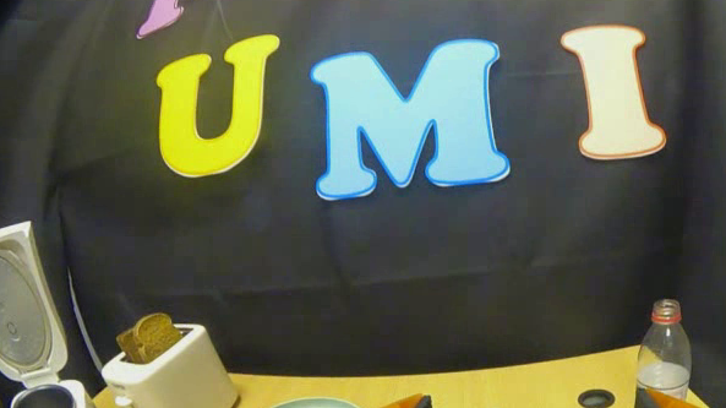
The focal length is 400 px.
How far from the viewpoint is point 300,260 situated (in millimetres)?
753

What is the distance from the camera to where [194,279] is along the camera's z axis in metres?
0.832

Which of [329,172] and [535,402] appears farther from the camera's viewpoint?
[329,172]

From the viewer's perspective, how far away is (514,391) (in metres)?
0.503

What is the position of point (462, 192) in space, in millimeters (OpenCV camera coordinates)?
(172, -22, 669)

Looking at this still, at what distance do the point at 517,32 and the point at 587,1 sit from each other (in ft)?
0.561

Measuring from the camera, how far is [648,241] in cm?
57.3

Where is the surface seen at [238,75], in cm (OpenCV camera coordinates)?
(-29.7, -30.3, 78.5)

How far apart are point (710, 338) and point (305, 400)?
29.31 inches

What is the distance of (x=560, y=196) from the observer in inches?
24.44

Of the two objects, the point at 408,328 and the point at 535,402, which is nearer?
the point at 535,402

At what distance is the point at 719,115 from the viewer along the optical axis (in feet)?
1.558

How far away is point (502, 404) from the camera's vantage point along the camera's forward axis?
0.475 metres

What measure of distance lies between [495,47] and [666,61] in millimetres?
342

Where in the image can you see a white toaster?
(173, 386)

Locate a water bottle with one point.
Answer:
(664,355)

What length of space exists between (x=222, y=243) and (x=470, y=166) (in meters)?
0.538

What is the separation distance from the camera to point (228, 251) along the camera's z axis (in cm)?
79.8
